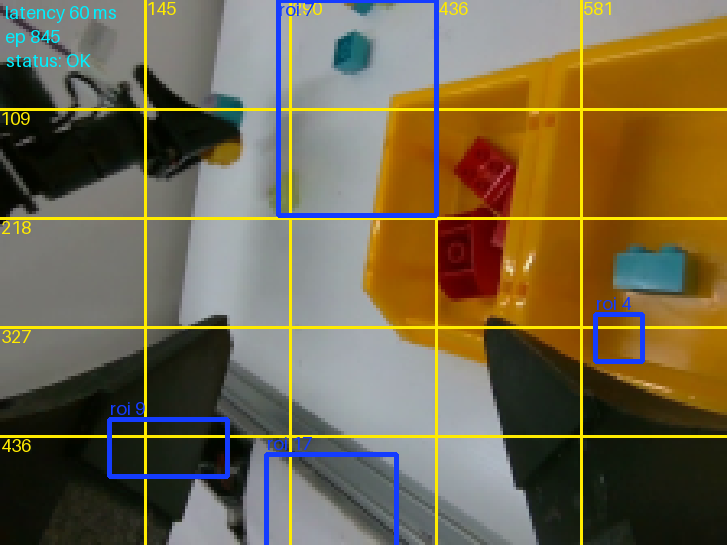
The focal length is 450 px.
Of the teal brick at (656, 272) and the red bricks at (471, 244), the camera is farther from the red bricks.
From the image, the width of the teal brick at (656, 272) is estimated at 2.2 centimetres.
